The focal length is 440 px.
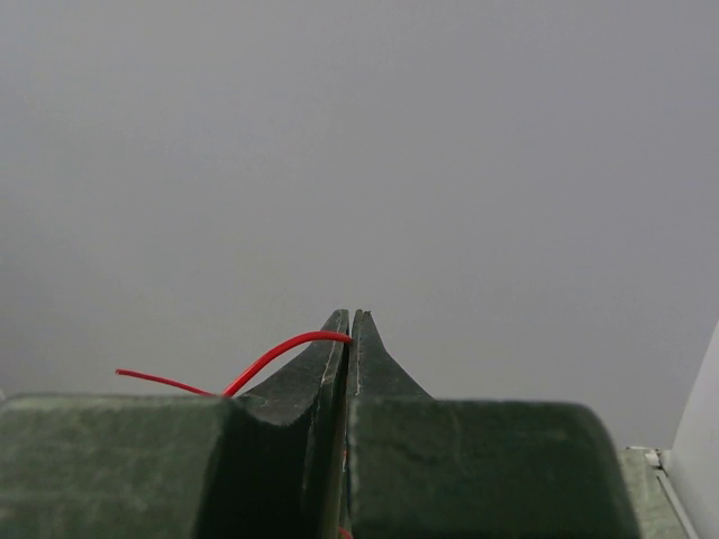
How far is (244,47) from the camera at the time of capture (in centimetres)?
47.9

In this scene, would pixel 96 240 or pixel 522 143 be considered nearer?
pixel 522 143

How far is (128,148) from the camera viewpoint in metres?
0.564

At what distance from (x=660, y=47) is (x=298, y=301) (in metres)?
0.517

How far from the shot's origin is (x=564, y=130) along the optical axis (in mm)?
481

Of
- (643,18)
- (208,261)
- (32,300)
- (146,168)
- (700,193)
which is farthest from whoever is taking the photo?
(32,300)

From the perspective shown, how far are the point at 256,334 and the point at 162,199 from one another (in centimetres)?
23.9

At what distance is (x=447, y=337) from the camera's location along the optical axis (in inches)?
25.14

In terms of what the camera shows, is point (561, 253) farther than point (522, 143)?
Yes

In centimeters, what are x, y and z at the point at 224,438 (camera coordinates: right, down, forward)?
(-1.1, 1.3, 3.3)

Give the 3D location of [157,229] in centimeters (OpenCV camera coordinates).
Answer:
(-29.5, -5.3, 61.7)

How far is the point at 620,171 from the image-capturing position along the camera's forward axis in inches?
19.58

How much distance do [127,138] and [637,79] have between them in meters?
0.592

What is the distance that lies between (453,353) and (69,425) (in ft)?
2.117

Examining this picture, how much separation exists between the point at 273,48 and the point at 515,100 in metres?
0.266

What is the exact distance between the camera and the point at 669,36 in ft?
1.394

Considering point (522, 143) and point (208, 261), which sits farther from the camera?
point (208, 261)

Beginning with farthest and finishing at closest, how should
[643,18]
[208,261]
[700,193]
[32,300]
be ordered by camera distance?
[32,300] > [208,261] > [700,193] > [643,18]

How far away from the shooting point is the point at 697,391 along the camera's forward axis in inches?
24.05

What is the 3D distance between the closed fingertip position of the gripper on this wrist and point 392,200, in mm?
416

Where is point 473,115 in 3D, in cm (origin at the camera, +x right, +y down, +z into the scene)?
(11.6, -16.8, 48.6)

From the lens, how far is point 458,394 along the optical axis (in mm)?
686

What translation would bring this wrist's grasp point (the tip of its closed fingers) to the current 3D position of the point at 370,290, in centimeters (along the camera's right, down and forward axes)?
(0.8, 1.4, 46.9)

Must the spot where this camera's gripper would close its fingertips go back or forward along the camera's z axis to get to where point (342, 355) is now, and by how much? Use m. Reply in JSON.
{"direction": "back", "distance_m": 0.045}

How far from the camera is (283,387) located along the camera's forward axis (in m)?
0.083

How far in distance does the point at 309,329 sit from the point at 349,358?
0.571 m

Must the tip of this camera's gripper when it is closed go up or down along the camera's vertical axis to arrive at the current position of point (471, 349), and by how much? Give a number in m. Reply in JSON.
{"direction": "down", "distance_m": 0.102}
